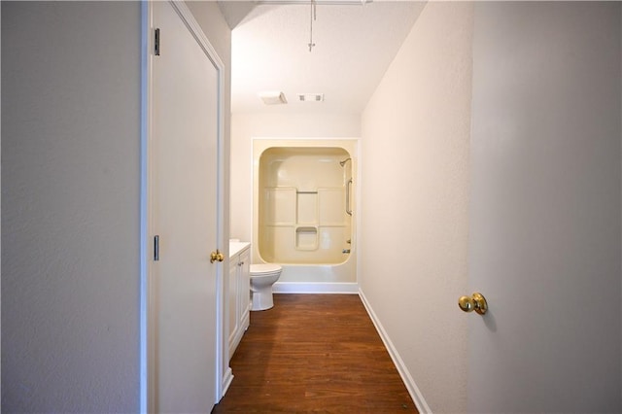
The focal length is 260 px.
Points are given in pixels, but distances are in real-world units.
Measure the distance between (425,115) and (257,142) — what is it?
8.24 feet

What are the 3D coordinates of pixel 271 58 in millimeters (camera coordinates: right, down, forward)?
(-321, -1210, 2102)

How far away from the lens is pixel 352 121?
3516mm

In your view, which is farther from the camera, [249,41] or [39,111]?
[249,41]

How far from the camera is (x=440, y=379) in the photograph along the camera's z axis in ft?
4.08

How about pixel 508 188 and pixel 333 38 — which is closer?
pixel 508 188

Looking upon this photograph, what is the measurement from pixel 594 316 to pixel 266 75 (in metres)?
2.57

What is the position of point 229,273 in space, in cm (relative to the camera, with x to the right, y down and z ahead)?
(-57, 47, 182)

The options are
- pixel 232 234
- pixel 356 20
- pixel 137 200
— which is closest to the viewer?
pixel 137 200

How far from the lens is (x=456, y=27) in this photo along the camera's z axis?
3.76 ft

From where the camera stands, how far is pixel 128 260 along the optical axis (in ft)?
2.59

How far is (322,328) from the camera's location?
2.46 meters

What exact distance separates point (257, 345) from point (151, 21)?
2186mm

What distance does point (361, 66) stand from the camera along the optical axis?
2.22 m

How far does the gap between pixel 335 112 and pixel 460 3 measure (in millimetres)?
2345

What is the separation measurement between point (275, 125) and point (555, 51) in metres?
3.25

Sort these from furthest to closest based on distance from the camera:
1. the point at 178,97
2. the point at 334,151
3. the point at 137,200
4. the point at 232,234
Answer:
the point at 334,151, the point at 232,234, the point at 178,97, the point at 137,200

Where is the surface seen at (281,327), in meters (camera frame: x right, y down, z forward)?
(-0.28, 1.16, 2.46)

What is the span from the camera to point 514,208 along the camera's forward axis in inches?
23.6

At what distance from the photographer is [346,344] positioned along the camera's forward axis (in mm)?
2174

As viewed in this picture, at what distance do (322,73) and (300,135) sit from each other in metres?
1.21

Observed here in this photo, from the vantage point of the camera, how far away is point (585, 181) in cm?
45
